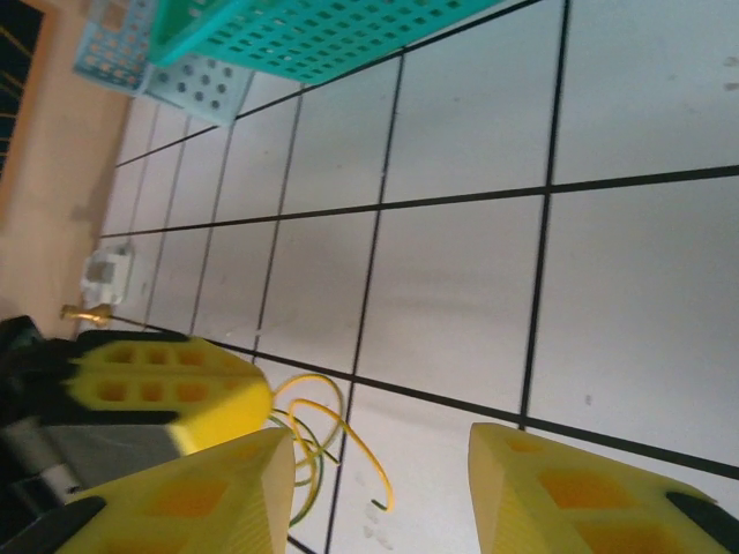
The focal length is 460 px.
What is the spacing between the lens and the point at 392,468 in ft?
0.748

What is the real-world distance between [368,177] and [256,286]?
0.123m

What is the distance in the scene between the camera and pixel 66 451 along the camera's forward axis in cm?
13.2

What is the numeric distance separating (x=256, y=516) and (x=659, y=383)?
150 millimetres

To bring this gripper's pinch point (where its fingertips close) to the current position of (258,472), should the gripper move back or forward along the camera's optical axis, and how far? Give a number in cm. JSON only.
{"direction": "back", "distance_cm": 2.2}

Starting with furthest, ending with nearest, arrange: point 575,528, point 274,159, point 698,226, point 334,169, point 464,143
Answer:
point 274,159 → point 334,169 → point 464,143 → point 698,226 → point 575,528

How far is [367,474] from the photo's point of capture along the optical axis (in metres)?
0.238

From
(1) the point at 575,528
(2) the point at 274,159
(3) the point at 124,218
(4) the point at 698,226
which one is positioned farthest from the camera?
(3) the point at 124,218

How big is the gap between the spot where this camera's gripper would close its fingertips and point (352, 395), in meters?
0.165

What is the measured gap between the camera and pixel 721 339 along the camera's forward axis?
15.0 centimetres

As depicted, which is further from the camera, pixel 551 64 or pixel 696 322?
pixel 551 64

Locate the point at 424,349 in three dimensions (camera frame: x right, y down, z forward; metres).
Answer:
(0.028, 0.034, 0.229)

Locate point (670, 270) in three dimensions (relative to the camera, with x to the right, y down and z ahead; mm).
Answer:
(109, -4, 163)

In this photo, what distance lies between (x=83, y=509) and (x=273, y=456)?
2.8 centimetres

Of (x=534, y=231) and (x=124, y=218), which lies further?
(x=124, y=218)

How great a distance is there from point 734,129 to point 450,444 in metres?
0.165

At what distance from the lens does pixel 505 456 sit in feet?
0.245

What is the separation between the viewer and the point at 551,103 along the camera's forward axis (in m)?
0.207

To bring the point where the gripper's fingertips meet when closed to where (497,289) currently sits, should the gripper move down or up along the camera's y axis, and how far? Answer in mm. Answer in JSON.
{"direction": "up", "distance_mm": 31}

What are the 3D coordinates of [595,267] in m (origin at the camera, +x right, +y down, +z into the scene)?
(0.090, -0.006, 0.181)

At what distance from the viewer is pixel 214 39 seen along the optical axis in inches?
9.88

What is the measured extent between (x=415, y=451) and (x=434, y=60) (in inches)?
8.41

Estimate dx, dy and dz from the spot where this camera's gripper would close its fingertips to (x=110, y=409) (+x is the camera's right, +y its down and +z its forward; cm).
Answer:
(-8.1, 0.5, 4.6)

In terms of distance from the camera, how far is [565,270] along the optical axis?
0.189 m

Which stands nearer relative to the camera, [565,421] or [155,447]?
[155,447]

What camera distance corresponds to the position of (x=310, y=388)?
0.280m

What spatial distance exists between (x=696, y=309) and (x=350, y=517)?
18.8 cm
